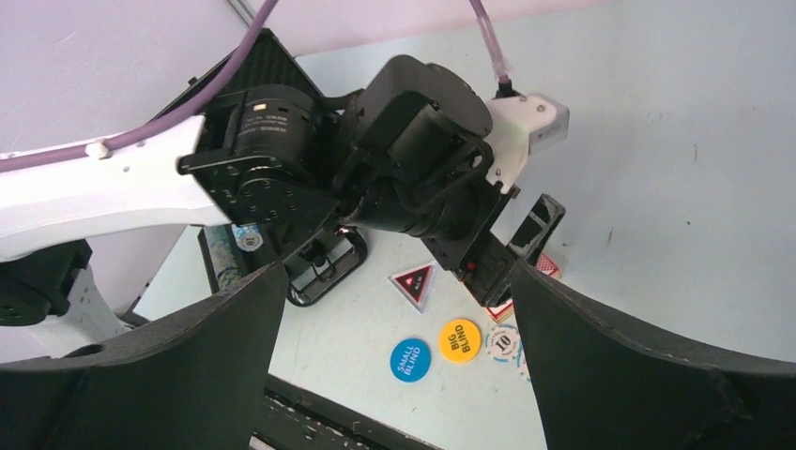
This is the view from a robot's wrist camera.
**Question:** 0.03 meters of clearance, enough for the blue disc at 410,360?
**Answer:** No.

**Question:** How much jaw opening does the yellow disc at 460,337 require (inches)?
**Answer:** 1.9 inches.

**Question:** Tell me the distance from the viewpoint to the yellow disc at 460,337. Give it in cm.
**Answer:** 46.2 centimeters.

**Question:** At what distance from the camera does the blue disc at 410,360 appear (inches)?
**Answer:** 18.6 inches.

